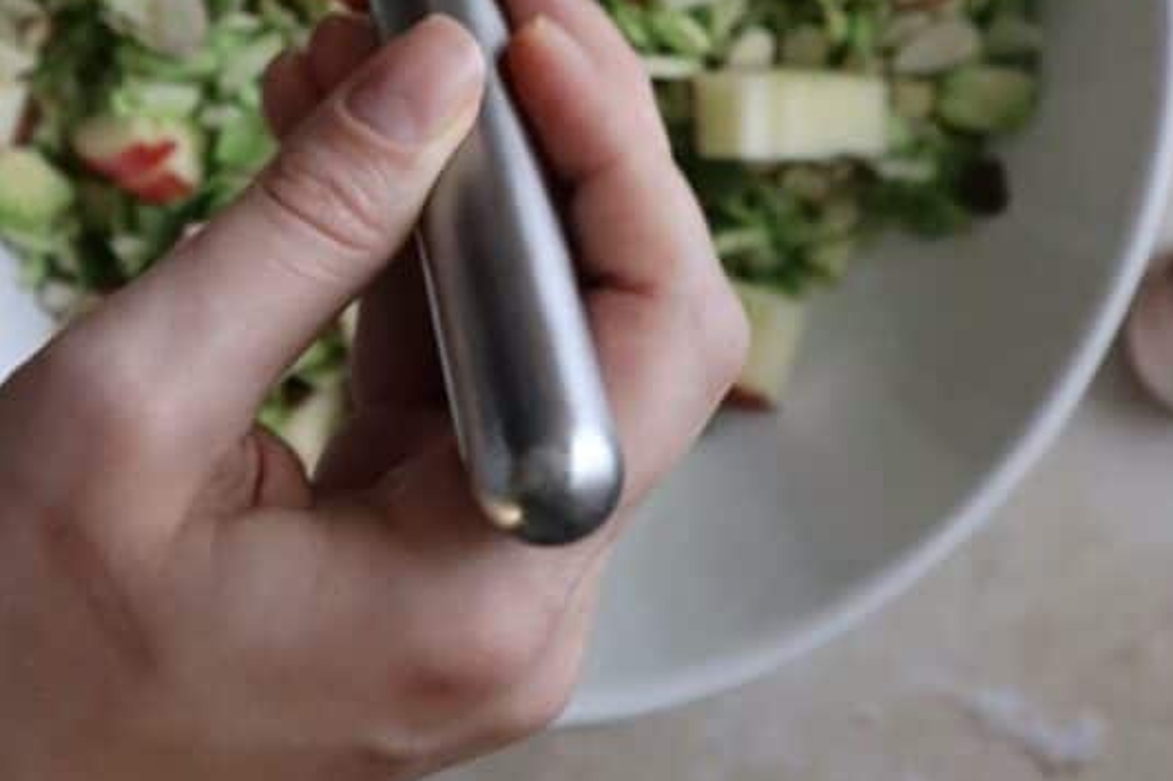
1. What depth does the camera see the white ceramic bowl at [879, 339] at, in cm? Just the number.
68.1
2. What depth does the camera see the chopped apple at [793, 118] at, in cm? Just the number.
65.6
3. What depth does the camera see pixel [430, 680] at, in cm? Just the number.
52.0
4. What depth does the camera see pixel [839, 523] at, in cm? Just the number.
66.0
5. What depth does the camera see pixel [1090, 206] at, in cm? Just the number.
65.1
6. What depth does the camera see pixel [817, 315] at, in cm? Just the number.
68.6
